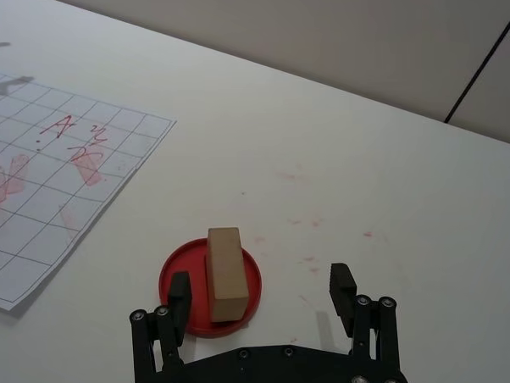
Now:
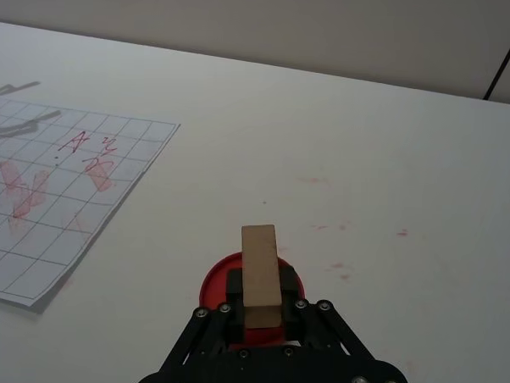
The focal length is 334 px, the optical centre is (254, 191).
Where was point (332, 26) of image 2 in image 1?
[318, 34]
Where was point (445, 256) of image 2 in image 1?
[403, 258]
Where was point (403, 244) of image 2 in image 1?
[368, 244]
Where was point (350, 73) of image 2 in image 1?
[329, 80]
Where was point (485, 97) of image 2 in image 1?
[446, 119]
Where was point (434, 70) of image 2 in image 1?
[405, 89]
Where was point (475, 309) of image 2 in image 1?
[425, 306]
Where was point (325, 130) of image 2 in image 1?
[303, 132]
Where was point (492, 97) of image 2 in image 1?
[452, 121]
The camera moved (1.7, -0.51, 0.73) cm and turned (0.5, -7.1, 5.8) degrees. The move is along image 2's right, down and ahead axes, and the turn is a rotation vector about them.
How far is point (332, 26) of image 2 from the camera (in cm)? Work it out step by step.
Same point in image 1: (318, 34)
Lens distortion: small
Without the rotation = (318, 34) rotated by (-0.5, 7.1, -5.8) degrees = (345, 25)
Parallax in x = 345 − 332 = 13 px
Pixels from centre = 345 − 254 = 91 px
Depth = (focal length × move right − pixels from centre × move ahead) ÷ parallax = (334 × 1.7 − 91 × 0.73) ÷ 13 = (567.8 − 66.43) ÷ 13 = 501.37 ÷ 13 = 38.6 cm
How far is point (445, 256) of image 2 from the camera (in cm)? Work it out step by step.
Same point in image 1: (403, 258)
Lens distortion: small
Without the rotation = (403, 258) rotated by (-0.5, 7.1, -5.8) degrees = (463, 247)
Parallax in x = 463 − 445 = 18 px
Pixels from centre = 463 − 254 = 209 px
Depth = (focal length × move right − pixels from centre × move ahead) ÷ parallax = (334 × 1.7 − 209 × 0.73) ÷ 18 = (567.8 − 152.57) ÷ 18 = 415.23 ÷ 18 = 23.1 cm
